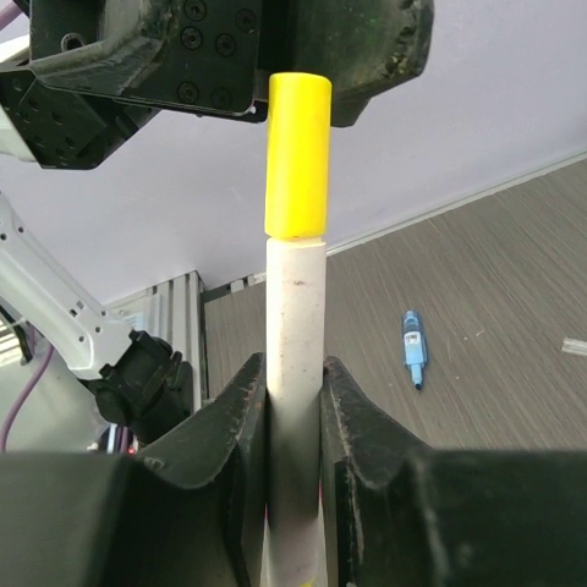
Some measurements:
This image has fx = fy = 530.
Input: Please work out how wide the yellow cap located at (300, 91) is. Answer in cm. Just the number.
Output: 1.2
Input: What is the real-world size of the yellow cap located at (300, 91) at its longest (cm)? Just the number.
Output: 3.0
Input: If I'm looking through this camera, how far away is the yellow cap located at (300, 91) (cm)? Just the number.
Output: 9.7
